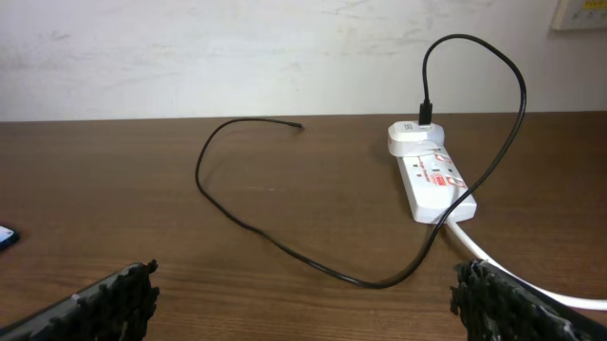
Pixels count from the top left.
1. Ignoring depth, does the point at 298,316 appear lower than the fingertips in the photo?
Yes.
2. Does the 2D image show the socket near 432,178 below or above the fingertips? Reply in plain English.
In the 2D image, the socket near 432,178 is above the fingertips.
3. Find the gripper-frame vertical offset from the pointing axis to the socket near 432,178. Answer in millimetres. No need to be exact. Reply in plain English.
The gripper's vertical error to the socket near 432,178, expressed in its own frame, is 88 mm down.
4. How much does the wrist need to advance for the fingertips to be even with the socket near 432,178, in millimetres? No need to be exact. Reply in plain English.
Only counting the approach direction, the socket near 432,178 is forward of the fingertip plane by 255 mm.
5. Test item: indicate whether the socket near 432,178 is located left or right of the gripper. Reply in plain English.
In this image, the socket near 432,178 sits on the gripper's right.
